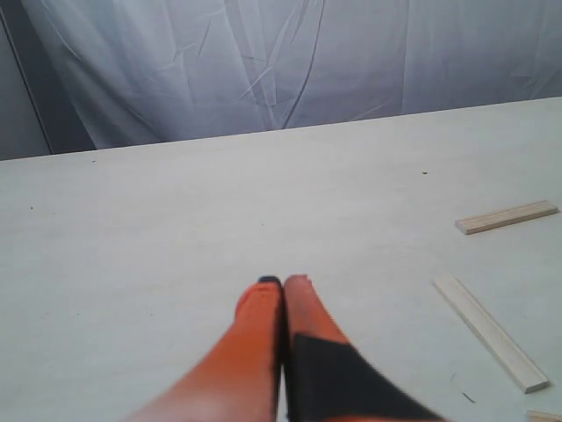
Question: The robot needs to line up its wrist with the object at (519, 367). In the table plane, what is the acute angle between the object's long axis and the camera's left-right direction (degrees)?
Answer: 75°

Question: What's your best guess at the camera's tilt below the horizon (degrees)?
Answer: 33°

